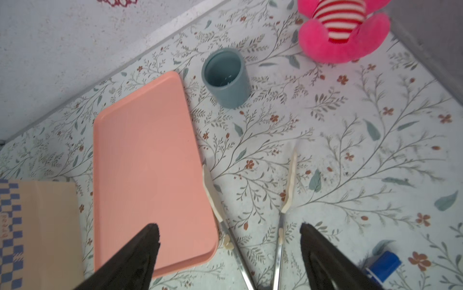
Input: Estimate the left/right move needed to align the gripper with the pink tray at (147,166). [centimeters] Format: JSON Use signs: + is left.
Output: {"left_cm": 17.6}
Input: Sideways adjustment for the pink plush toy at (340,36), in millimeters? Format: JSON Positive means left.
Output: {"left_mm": -167}
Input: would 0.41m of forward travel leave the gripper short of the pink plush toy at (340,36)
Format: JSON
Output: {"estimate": false}
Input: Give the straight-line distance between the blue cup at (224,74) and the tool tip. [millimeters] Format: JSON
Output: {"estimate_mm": 278}
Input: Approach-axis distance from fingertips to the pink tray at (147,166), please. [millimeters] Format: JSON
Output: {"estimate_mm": 230}
